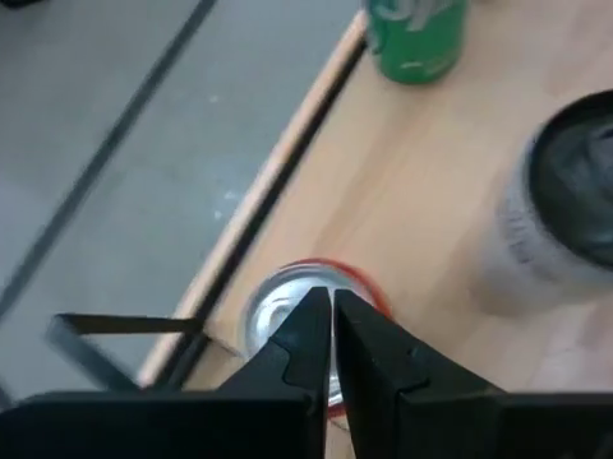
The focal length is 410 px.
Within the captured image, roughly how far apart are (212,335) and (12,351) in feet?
4.841

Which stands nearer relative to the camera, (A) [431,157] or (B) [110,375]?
(B) [110,375]

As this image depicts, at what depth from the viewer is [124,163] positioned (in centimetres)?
144.4

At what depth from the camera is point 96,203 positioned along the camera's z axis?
4.702 ft

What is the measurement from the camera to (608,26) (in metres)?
0.279

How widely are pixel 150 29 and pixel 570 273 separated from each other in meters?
1.785

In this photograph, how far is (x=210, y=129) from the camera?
4.547 ft

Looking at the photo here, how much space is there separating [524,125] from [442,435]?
0.914 feet

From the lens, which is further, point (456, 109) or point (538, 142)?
point (456, 109)

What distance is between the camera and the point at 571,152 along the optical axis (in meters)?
0.117

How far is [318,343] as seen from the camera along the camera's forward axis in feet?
0.237

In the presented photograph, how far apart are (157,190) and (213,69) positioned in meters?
0.470

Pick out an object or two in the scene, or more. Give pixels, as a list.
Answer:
- red can (296, 296)

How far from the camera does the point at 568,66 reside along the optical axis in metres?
0.278

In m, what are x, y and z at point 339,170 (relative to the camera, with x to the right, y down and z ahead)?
(0.023, -0.043, 0.300)

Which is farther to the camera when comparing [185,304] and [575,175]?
[185,304]

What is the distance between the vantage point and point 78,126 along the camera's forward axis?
1543 millimetres

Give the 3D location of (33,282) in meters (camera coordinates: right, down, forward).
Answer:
(-0.964, 0.188, 1.419)
